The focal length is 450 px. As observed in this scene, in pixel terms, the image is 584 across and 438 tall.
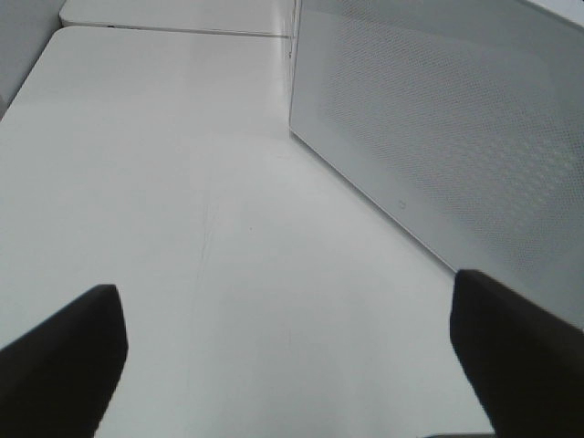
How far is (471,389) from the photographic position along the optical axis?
35.8 centimetres

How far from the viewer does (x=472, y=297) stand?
109 mm

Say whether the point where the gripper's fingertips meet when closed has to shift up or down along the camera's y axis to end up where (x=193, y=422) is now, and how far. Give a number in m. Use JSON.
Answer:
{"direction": "down", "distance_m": 0.130}

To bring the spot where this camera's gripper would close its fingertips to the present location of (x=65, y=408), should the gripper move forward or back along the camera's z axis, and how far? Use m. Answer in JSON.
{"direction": "back", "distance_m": 0.030}

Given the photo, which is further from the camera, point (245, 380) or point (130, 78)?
point (130, 78)

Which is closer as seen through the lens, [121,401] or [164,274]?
[121,401]

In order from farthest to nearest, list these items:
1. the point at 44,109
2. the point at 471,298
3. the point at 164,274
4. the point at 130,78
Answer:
the point at 130,78 → the point at 44,109 → the point at 164,274 → the point at 471,298

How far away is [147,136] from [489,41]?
1.237 feet

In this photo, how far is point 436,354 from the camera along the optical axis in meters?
0.375

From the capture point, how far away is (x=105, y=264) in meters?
0.413

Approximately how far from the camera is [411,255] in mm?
438

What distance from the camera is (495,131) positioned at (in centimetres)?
32.5

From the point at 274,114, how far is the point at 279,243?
197mm

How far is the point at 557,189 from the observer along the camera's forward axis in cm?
30.6

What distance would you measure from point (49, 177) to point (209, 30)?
341 millimetres

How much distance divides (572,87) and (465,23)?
82mm

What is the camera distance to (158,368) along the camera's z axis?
355 mm

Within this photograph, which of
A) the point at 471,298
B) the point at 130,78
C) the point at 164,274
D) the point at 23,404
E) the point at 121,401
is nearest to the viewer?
the point at 23,404

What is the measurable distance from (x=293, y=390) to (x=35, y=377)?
0.969 feet

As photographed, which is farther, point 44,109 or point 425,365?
point 44,109

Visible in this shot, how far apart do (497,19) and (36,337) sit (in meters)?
0.307

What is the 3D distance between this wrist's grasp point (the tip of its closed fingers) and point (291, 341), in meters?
0.268

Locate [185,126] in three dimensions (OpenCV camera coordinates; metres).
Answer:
(-0.126, -0.088, 0.544)

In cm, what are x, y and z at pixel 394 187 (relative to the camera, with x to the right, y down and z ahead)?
(10.2, -1.1, 43.9)

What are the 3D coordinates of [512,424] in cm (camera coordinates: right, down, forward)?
(4.7, 4.7, 9.5)

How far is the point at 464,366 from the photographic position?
116 mm

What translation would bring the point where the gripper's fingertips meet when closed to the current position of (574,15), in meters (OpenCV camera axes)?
(0.163, -0.137, 0.140)
